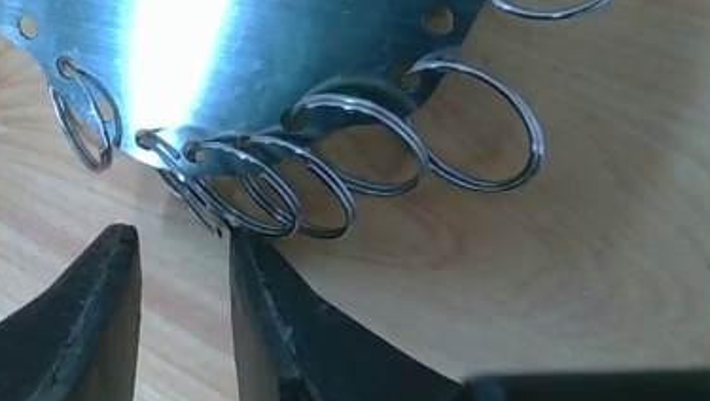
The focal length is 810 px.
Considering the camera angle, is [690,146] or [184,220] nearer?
[690,146]

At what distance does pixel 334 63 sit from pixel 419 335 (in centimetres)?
5.3

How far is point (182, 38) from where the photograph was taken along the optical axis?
0.421 feet

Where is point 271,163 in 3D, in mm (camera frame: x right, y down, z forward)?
(-14, -6, 135)

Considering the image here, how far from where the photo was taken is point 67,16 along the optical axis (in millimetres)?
133

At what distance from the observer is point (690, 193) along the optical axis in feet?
0.402

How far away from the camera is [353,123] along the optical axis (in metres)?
0.128

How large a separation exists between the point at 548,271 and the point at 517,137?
0.075 ft

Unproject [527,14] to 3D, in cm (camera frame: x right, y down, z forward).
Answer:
(2.3, -2.6, 11.6)

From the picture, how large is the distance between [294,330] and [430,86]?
0.047 metres

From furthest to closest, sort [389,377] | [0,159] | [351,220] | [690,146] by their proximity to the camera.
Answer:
[0,159] > [351,220] > [690,146] > [389,377]

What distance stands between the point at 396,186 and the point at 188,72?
1.52 inches

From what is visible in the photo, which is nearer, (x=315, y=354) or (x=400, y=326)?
(x=315, y=354)

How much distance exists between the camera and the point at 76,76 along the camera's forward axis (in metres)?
0.138

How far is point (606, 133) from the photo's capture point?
0.400 feet

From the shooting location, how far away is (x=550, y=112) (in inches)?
4.83

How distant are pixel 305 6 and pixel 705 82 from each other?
54mm

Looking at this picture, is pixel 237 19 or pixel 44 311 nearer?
pixel 44 311

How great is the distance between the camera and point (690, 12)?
0.366 feet

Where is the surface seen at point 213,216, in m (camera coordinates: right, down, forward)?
(-0.026, 0.003, 0.148)

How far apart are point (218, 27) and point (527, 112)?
0.156 ft

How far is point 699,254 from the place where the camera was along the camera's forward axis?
12.6 centimetres

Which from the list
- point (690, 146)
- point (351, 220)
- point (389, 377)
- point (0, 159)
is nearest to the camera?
point (389, 377)
